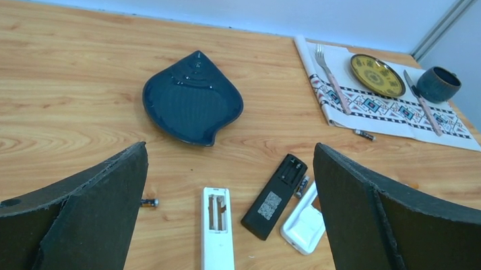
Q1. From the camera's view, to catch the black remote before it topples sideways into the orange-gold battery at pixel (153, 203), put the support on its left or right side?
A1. Left

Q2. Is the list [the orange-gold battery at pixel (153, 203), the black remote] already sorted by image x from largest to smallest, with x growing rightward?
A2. No

